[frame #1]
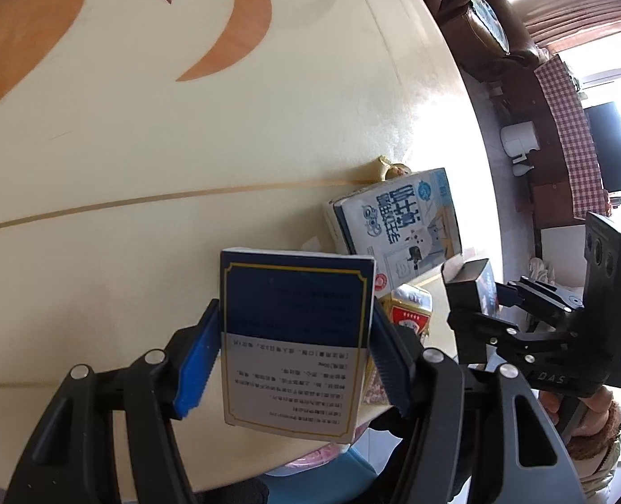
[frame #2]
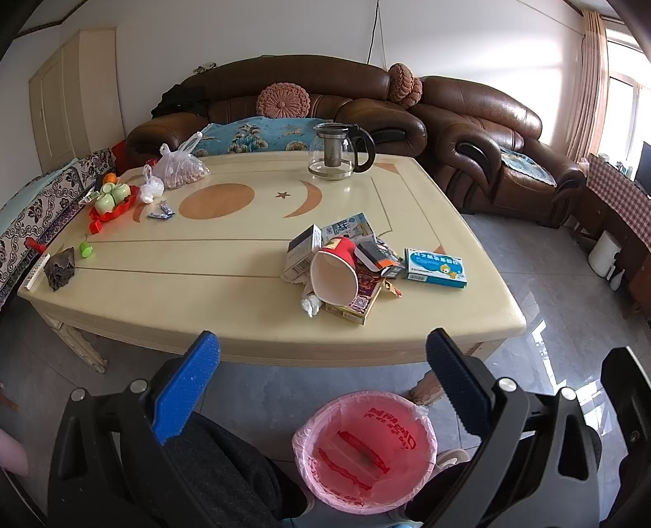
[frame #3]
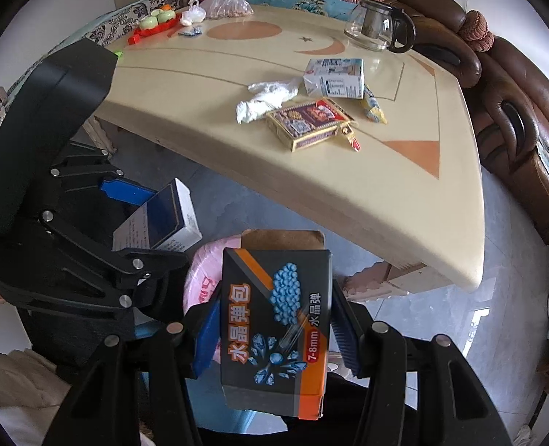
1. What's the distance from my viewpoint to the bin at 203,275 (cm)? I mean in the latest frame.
Around 40.8 centimeters.
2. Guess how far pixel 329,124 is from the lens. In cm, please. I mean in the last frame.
It's 24.5 centimeters away.
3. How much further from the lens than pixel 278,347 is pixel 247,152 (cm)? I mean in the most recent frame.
Depth difference is 16.8 centimeters.
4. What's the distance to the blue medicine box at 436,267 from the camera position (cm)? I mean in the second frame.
Approximately 40.7 centimeters.
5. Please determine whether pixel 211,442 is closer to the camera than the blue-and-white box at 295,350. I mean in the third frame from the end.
No.
